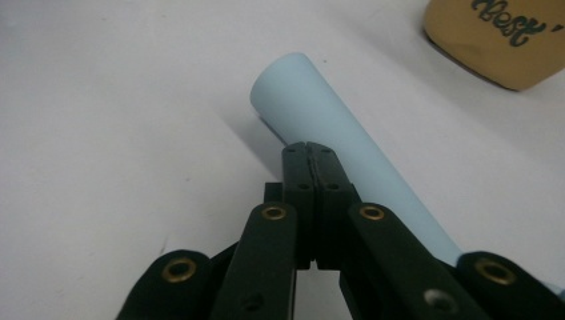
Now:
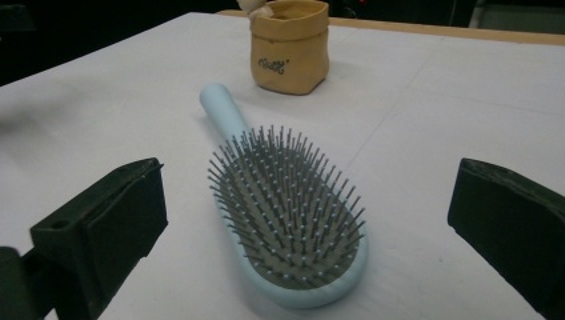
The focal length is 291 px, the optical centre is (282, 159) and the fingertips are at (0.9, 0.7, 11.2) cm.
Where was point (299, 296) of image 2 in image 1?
out of view
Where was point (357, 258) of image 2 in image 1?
out of view
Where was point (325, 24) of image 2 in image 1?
out of view
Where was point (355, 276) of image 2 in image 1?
out of view
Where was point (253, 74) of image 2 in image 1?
[430, 12]
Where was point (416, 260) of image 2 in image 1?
out of view
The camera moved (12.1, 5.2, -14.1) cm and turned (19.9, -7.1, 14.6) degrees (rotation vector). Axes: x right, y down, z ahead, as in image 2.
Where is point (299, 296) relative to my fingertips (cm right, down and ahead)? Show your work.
Match in image 1: out of view, so can't triangulate
Depth ≈ 13.6 cm
Right of the camera = (x − centre x) × depth / focal length = (299 − 282) × 13.6 / 291 = 0.8 cm
Down from the camera = (y − centre y) × depth / focal length = (296 − 159) × 13.6 / 291 = 6.4 cm
Offset = (right, down, depth) − fingertips = (0.8, 6.4, 13.6) − (0.9, 0.7, 11.2) = (-0.1, 5.7, 2.4) cm
Between the fingers? no
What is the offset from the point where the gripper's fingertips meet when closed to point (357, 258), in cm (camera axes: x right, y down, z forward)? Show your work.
Match in image 1: out of view, so can't triangulate
Depth ≈ 14.8 cm
Right of the camera = (x − centre x) × depth / focal length = (357 − 282) × 14.8 / 291 = 3.8 cm
Down from the camera = (y − centre y) × depth / focal length = (258 − 159) × 14.8 / 291 = 5.0 cm
Offset = (right, down, depth) − fingertips = (3.8, 5.0, 14.8) − (0.9, 0.7, 11.2) = (2.9, 4.3, 3.6) cm
Between the fingers? no
